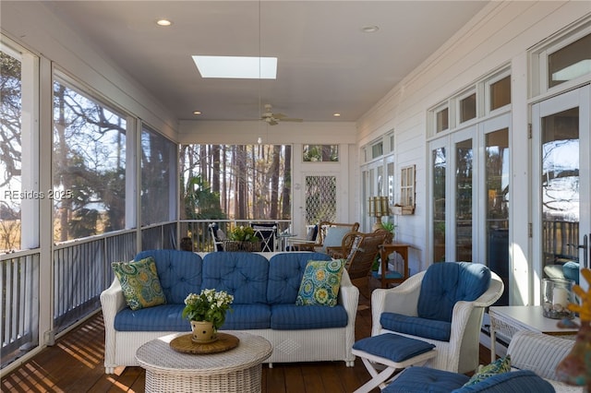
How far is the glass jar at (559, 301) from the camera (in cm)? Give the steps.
Opposite edges: (557, 279), (557, 319)
Real span ≈ 23.8 cm
Span in the image = 319 − 279 = 40 px
Focal length ≈ 460 px
Depth = focal length × real span ÷ span in the image = 460 × 23.8 ÷ 40 = 273.7 cm
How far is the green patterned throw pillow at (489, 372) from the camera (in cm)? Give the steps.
Opposite edges: (464, 384), (511, 366)
Real span ≈ 17.7 cm
Span in the image = √((511 − 464)² + (384 − 366)²) = 50 px
Depth = focal length × real span ÷ span in the image = 460 × 17.7 ÷ 50 = 162.8 cm
